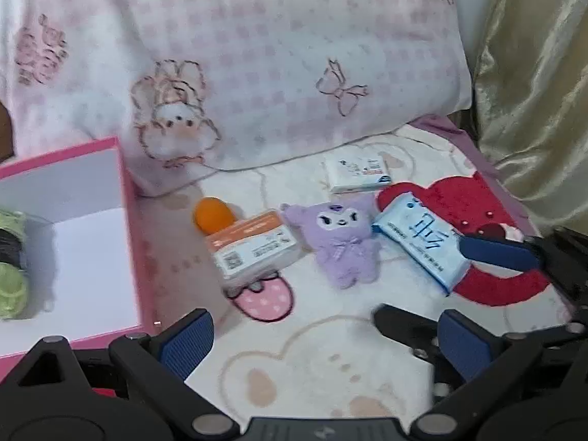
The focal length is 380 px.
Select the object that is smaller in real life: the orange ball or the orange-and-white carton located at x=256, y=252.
the orange ball

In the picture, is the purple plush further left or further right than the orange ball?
right

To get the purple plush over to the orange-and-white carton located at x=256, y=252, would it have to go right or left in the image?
left

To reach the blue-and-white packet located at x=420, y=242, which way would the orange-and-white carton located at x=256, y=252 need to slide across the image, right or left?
right

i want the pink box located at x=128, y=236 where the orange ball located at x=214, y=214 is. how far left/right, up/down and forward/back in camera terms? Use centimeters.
right: 3.9 centimetres; up: 2.0 centimetres; forward: 11.9 centimetres

